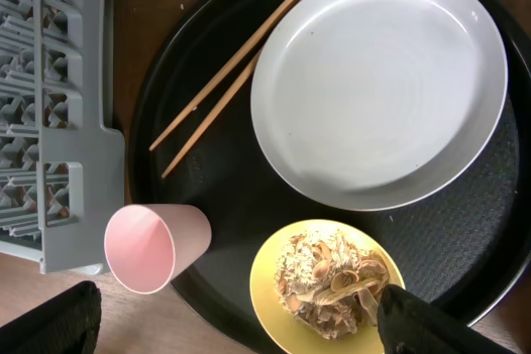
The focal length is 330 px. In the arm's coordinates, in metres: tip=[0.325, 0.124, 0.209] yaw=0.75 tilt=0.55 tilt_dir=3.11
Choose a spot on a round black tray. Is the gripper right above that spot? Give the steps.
Round black tray: at (460, 238)
Where the gripper would land: (335, 208)
Error right in the picture ~ 0.096 m
Error up in the picture ~ -0.017 m
Picture right, in the arm's axes = (cos(yaw), sin(yaw)) = (cos(0.75), sin(0.75)) = (0.732, 0.682)
Picture up, in the arm's axes = (-sin(yaw), cos(yaw)) = (-0.682, 0.732)
Move = error right * picture right + error up * picture up = 0.096 * (0.732, 0.682) + (-0.017) * (-0.682, 0.732) = (0.082, 0.053) m
Target = tip + move = (0.325, 0.124) + (0.082, 0.053) = (0.407, 0.177) m
Length of the move = sqrt(0.082**2 + 0.053**2) = 0.098 m
Lined up (within 0.02 m)? 0.098 >= 0.02, so no
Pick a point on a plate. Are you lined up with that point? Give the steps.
Plate: at (380, 86)
Where the gripper would land: (335, 208)
Error right in the picture ~ 0.034 m
Error up in the picture ~ 0.105 m
Picture right, in the arm's axes = (cos(yaw), sin(yaw)) = (cos(0.75), sin(0.75)) = (0.732, 0.682)
Picture up, in the arm's axes = (-sin(yaw), cos(yaw)) = (-0.682, 0.732)
Move = error right * picture right + error up * picture up = 0.034 * (0.732, 0.682) + 0.105 * (-0.682, 0.732) = (-0.047, 0.100) m
Target = tip + move = (0.325, 0.124) + (-0.047, 0.100) = (0.278, 0.224) m
Length of the move = sqrt((-0.047)**2 + 0.100**2) = 0.110 m
Lined up (within 0.02 m)? 0.110 >= 0.02, so no
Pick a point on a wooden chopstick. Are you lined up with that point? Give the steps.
Wooden chopstick: at (275, 14)
Where the gripper would land: (335, 208)
Error right in the picture ~ -0.057 m
Error up in the picture ~ 0.178 m
Picture right, in the arm's axes = (cos(yaw), sin(yaw)) = (cos(0.75), sin(0.75)) = (0.732, 0.682)
Picture up, in the arm's axes = (-sin(yaw), cos(yaw)) = (-0.682, 0.732)
Move = error right * picture right + error up * picture up = -0.057 * (0.732, 0.682) + 0.178 * (-0.682, 0.732) = (-0.163, 0.091) m
Target = tip + move = (0.325, 0.124) + (-0.163, 0.091) = (0.162, 0.215) m
Length of the move = sqrt((-0.163)**2 + 0.091**2) = 0.187 m
Lined up (within 0.02 m)? 0.187 >= 0.02, so no
